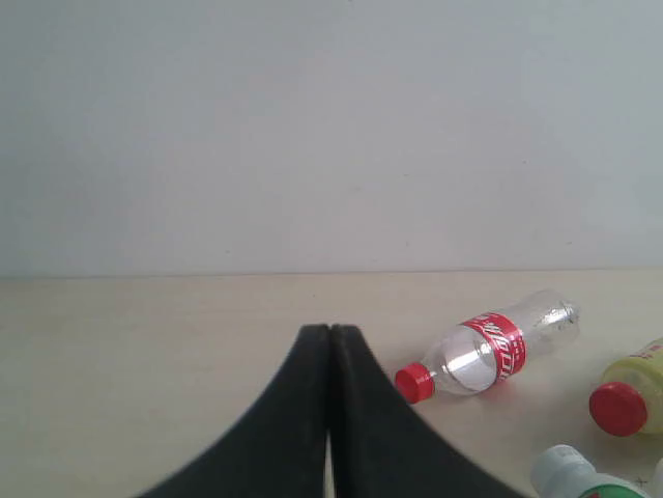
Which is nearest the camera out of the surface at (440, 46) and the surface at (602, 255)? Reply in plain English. In this photo, of the surface at (440, 46) and the surface at (602, 255), the one closer to the camera is the surface at (440, 46).
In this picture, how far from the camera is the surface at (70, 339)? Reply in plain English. Seen from the camera, the surface at (70, 339) lies at a depth of 52.8 cm.
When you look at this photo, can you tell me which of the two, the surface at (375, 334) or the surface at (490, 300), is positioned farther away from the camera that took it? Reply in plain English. Of the surface at (375, 334) and the surface at (490, 300), the camera is farther from the surface at (490, 300).
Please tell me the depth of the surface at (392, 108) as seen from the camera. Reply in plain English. The photo places the surface at (392, 108) at a depth of 61.4 cm.
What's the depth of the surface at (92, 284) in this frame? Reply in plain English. The distance from the camera to the surface at (92, 284) is 63.9 cm.
